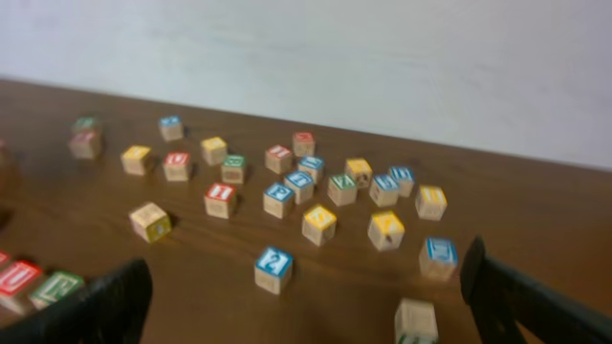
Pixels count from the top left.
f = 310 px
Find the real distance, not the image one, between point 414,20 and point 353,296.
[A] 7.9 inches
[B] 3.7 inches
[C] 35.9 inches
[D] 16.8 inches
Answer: D
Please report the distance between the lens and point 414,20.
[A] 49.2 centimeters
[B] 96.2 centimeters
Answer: A
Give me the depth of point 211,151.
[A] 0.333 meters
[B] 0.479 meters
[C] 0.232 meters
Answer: B
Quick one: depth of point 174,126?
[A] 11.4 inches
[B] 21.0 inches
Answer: B
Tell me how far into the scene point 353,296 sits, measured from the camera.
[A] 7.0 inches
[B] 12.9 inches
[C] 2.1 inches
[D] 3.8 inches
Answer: B
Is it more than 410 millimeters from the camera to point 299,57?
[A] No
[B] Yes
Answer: B
